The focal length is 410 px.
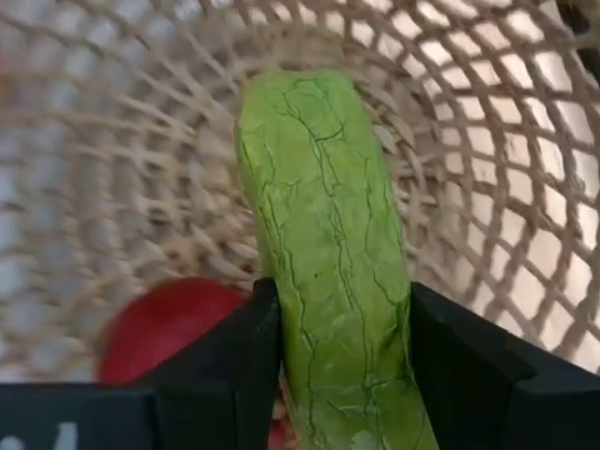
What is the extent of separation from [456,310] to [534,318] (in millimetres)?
184

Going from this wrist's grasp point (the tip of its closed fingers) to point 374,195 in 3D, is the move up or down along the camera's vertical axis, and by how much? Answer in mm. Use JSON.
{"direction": "up", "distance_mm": 26}

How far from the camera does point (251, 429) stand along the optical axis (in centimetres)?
7.1

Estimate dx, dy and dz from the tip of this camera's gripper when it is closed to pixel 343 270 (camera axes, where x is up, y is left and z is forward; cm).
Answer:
(0.9, 0.4, -1.6)

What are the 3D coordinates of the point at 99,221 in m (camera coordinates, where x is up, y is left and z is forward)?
(0.002, 0.112, 0.230)

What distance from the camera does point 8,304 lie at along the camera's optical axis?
22.0 centimetres

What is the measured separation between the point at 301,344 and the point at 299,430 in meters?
0.02

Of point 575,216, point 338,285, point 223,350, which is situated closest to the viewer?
point 223,350

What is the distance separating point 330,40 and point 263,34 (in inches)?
1.64

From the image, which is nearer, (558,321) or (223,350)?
(223,350)

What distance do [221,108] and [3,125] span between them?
121 millimetres

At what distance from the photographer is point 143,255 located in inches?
9.08

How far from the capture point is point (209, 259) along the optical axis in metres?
0.23

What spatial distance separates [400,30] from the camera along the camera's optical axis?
0.817 feet

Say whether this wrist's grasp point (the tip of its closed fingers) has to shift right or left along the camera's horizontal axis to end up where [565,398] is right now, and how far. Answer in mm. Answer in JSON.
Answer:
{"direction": "right", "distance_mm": 20}

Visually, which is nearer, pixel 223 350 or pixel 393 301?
pixel 223 350

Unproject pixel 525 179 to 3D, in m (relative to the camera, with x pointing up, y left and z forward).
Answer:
(0.027, -0.133, 0.236)

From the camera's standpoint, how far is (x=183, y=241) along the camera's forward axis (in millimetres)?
233

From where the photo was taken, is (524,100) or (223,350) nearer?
(223,350)

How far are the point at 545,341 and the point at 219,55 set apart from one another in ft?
0.84

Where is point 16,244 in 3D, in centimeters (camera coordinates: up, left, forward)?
(-1.1, 15.3, 22.3)

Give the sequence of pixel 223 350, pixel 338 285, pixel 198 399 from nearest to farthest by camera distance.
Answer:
1. pixel 198 399
2. pixel 223 350
3. pixel 338 285

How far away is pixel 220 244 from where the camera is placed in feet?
0.77

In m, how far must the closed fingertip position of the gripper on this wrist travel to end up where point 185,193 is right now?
0.15

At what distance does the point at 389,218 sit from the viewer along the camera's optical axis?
0.10 m

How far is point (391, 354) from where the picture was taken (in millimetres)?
92

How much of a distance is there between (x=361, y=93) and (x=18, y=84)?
0.20 metres
